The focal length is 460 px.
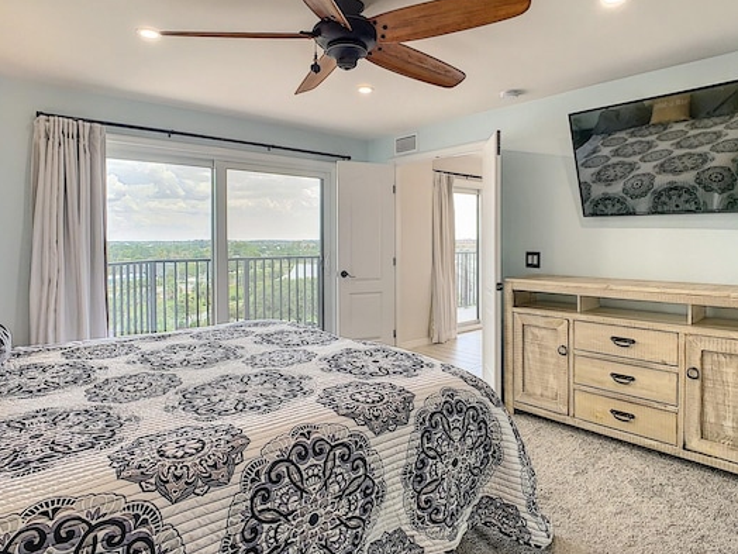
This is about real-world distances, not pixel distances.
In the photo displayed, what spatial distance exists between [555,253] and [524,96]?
1260mm

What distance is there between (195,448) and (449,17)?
169 cm

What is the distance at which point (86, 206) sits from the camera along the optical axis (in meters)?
3.56

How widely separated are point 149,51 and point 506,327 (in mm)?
2949

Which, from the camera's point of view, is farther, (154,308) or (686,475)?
(154,308)

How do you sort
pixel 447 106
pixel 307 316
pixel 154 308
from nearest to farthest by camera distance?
pixel 447 106, pixel 154 308, pixel 307 316

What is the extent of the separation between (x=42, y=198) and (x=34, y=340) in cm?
101

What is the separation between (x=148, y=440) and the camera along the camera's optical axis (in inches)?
51.5

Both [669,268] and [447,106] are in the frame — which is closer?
[669,268]

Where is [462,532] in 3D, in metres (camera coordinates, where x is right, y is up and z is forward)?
(0.36, -0.96, 1.76)

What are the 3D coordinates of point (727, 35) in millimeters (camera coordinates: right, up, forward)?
(1958, 1316, 2360)

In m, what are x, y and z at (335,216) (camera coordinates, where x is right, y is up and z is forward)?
(-0.33, 0.64, 4.84)

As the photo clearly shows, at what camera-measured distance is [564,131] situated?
11.3ft

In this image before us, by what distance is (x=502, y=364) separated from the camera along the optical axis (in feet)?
11.7

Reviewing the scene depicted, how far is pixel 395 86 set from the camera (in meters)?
3.31

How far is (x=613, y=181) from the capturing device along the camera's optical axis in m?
3.11

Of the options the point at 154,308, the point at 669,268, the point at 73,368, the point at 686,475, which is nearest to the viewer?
the point at 73,368

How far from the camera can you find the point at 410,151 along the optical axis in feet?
15.4

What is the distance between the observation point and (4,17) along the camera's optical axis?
2380mm

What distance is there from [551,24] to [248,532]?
2549 mm

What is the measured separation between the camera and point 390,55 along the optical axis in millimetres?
2080

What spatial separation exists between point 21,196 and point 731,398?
4666 mm

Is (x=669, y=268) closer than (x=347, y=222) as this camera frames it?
Yes
